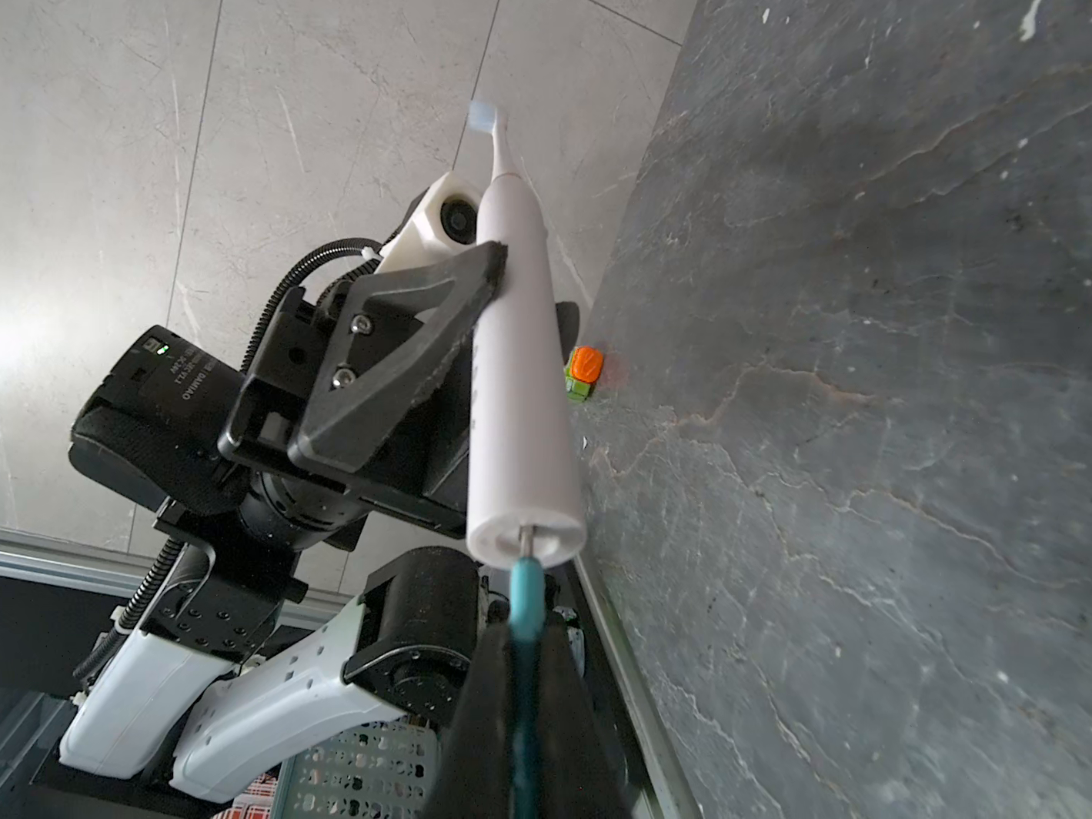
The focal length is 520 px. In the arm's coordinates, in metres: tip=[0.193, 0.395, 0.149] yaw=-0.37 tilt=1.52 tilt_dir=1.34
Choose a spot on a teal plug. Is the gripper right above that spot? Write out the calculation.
Teal plug: at (528, 592)
Where the gripper would land: (1064, 777)
Error right in the image ~ 0.012 m (measured in the arm's xy plane; from this camera angle, the point appears left of the landing spot)
Error up in the image ~ 0.003 m
Image right, in the arm's axes = (cos(yaw), sin(yaw)) = (cos(-0.37), sin(-0.37)) = (0.932, -0.362)
Image up, in the arm's axes = (-sin(yaw), cos(yaw)) = (0.362, 0.932)
Move = error right * image right + error up * image up = 0.012 * (0.932, -0.362) + 0.003 * (0.362, 0.932) = (0.012, -0.002) m
New position = tip + move = (0.193, 0.395) + (0.012, -0.002) = (0.205, 0.393) m
Distance to move = sqrt(0.012**2 + (-0.002)**2) = 0.012 m
Lined up (within 0.02 m)? 0.012 < 0.02, so yes
